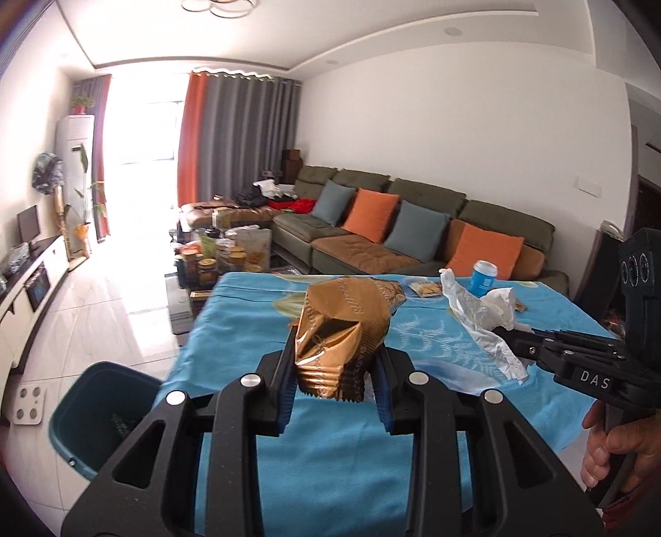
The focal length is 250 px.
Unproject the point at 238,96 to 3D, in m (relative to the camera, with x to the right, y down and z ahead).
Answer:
(-1.332, -2.430, 2.833)

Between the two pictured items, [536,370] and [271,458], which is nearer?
[271,458]

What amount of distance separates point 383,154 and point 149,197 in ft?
10.512

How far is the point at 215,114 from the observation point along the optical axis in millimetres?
2767

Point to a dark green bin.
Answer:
[99, 413]

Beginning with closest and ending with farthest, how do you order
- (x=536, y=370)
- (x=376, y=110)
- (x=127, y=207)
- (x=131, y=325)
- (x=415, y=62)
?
1. (x=536, y=370)
2. (x=131, y=325)
3. (x=415, y=62)
4. (x=376, y=110)
5. (x=127, y=207)

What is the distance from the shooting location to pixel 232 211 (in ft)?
7.040

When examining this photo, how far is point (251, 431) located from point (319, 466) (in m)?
0.154

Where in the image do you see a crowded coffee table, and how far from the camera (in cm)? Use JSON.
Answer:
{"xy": [223, 256], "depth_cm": 105.4}

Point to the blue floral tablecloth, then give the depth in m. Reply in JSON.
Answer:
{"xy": [331, 463], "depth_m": 0.170}

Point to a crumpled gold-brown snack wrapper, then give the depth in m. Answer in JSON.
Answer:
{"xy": [343, 331], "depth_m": 0.089}

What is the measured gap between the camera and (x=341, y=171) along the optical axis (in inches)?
101.53

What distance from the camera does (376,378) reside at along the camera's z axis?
8.8 centimetres

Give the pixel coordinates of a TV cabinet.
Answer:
(29,285)

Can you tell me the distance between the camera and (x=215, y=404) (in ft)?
0.233

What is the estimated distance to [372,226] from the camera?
1974mm

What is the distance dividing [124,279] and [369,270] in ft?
6.784

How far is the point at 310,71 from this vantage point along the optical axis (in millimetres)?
2800

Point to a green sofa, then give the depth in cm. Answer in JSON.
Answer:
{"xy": [429, 198], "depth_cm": 177.4}

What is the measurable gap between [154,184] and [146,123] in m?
0.929

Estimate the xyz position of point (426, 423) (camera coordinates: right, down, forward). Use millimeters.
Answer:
(27, 45, 59)

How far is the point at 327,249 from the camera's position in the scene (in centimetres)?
174.0

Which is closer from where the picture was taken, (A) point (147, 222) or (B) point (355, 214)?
(B) point (355, 214)
